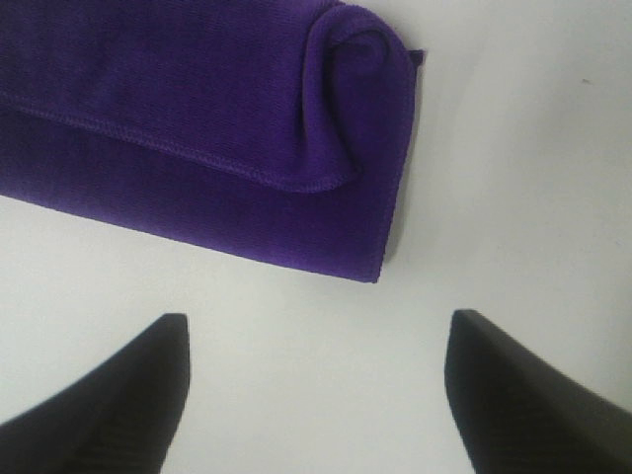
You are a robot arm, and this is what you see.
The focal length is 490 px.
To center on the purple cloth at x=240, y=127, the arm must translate left.
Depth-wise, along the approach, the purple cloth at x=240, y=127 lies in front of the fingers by 11.9 cm.
